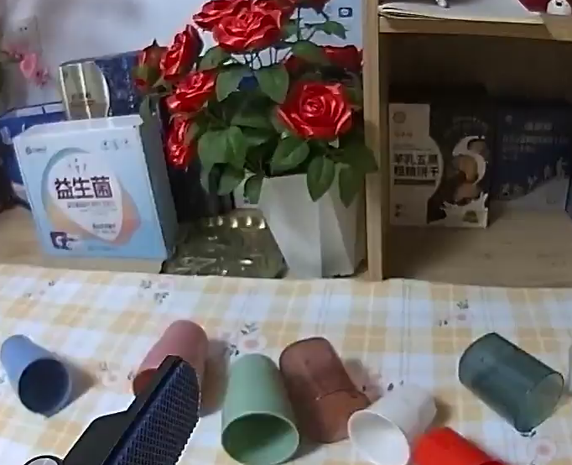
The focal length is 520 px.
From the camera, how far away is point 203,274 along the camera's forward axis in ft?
2.685

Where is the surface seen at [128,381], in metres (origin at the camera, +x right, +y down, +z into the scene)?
(-0.191, 0.173, 0.577)

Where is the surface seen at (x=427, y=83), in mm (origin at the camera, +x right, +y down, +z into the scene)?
(249, -270, 883)

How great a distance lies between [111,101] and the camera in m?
0.875

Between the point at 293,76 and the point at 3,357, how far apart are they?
1.577 feet

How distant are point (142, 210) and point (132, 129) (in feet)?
0.451

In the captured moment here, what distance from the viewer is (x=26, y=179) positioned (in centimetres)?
85.3

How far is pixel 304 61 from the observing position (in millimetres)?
609

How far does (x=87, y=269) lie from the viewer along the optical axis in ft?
2.867

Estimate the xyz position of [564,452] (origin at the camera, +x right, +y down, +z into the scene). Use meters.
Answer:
(0.256, 0.214, 0.409)

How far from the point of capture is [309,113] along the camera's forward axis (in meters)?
0.553

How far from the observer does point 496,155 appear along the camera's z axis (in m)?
0.849

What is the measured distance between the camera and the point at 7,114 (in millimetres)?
1072

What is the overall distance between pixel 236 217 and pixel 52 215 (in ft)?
1.146

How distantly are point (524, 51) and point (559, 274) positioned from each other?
0.406 metres

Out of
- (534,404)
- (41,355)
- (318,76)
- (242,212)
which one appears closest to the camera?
(534,404)

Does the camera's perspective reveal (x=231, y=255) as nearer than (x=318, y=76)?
No

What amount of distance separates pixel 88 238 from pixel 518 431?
0.750 meters

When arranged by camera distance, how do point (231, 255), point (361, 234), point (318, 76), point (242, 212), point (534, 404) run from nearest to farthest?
1. point (534, 404)
2. point (318, 76)
3. point (361, 234)
4. point (231, 255)
5. point (242, 212)

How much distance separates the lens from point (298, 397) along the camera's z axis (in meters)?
0.484

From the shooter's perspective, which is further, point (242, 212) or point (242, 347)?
point (242, 212)

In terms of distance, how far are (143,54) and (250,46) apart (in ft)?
0.880

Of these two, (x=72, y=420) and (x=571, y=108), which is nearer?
(x=72, y=420)
